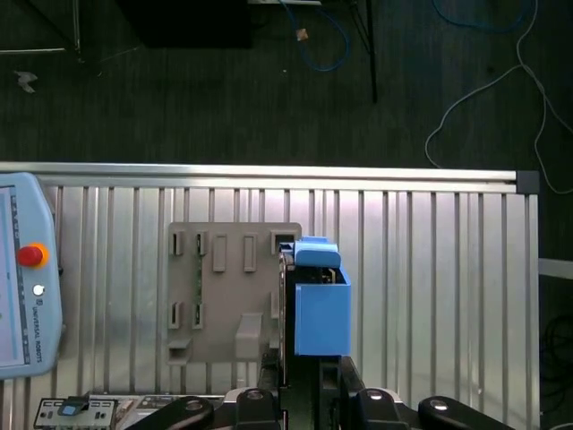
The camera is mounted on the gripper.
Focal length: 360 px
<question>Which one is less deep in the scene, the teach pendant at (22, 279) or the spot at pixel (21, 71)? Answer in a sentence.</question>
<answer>Between the teach pendant at (22, 279) and the spot at pixel (21, 71), the one that comes first in depth is the teach pendant at (22, 279).</answer>
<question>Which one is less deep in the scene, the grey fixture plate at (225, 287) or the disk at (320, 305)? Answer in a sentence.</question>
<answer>Between the grey fixture plate at (225, 287) and the disk at (320, 305), the one that comes first in depth is the disk.</answer>
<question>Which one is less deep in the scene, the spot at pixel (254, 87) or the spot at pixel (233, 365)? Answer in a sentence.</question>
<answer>Between the spot at pixel (254, 87) and the spot at pixel (233, 365), the one that comes first in depth is the spot at pixel (233, 365).</answer>
